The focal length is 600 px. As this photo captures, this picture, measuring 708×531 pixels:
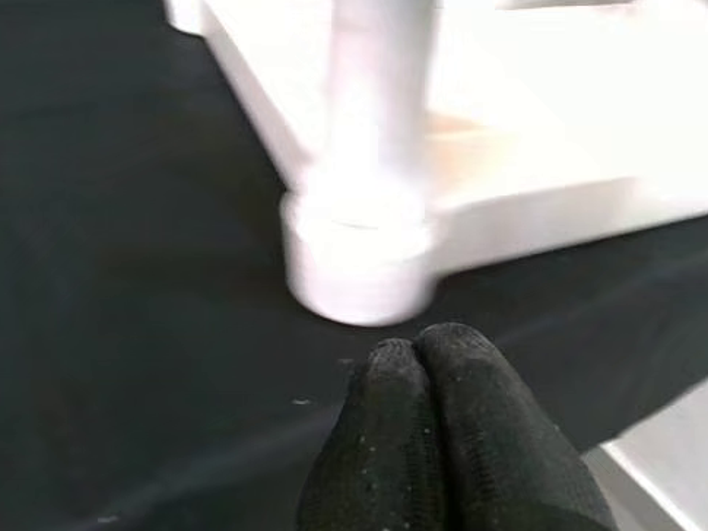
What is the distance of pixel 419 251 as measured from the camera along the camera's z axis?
211mm

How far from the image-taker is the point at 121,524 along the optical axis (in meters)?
0.178

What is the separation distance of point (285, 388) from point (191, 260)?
78 mm

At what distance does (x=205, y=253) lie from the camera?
10.03 inches

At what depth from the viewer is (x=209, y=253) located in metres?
0.255

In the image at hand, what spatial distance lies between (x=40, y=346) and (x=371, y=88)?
0.143 meters

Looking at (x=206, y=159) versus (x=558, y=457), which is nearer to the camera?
(x=558, y=457)

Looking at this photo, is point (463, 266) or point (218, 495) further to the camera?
point (463, 266)

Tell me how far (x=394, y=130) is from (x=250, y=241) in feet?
0.328

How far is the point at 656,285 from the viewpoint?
275 millimetres

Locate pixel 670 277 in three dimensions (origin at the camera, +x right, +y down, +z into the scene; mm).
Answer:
(153, 6, 280)

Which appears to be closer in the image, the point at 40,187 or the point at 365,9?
the point at 365,9

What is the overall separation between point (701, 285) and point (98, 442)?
0.944 feet

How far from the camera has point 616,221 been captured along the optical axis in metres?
0.283

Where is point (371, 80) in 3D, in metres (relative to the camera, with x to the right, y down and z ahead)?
(0.005, -0.055, 0.178)

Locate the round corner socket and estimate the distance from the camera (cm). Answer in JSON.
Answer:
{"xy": [356, 253], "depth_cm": 20.6}

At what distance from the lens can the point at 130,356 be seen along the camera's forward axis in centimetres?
20.9

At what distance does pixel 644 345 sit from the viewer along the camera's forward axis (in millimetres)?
298
